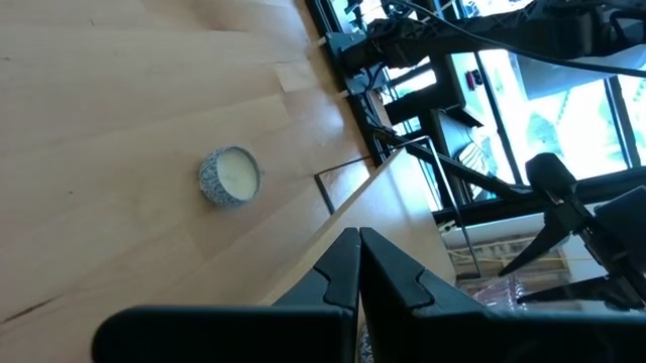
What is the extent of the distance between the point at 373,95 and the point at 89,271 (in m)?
0.63

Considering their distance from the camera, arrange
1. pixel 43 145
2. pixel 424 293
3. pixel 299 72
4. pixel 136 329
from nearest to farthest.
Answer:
1. pixel 136 329
2. pixel 424 293
3. pixel 43 145
4. pixel 299 72

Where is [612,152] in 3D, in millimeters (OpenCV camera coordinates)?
(2491, -280, 2814)

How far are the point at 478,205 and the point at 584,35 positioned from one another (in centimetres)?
31.2

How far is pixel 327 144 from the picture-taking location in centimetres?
55.5

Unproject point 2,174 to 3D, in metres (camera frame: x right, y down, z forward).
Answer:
(-0.215, -0.007, 0.215)

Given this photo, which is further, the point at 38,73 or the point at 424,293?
the point at 38,73

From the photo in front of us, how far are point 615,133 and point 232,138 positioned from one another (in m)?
3.53

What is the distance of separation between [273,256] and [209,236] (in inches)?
3.47

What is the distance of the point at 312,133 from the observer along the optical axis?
0.53 m

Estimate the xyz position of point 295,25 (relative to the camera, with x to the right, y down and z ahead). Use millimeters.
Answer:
(-54, -280, 571)

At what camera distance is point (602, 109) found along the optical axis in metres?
2.77

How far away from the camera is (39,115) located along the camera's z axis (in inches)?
9.44

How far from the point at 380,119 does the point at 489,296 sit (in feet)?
1.57

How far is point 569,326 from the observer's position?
0.03 meters

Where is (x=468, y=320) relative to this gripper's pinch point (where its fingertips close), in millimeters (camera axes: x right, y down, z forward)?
(7, -3, -71)

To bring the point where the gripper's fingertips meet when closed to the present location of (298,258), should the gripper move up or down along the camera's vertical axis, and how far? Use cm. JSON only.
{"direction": "down", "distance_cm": 2.9}

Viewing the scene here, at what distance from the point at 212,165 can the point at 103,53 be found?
136 millimetres

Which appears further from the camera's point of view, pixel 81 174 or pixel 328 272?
pixel 81 174

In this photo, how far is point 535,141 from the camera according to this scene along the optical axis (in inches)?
121.06

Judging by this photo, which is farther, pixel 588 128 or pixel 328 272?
pixel 588 128

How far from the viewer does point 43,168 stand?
0.23 meters

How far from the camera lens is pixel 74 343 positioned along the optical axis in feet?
0.73

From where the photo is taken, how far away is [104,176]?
26.4 cm

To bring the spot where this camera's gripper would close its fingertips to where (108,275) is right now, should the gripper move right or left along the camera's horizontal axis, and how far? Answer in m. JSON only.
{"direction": "left", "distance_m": 0.177}

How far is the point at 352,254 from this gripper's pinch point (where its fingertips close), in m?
0.03

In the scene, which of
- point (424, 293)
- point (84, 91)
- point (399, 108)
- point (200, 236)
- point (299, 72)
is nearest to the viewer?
point (424, 293)
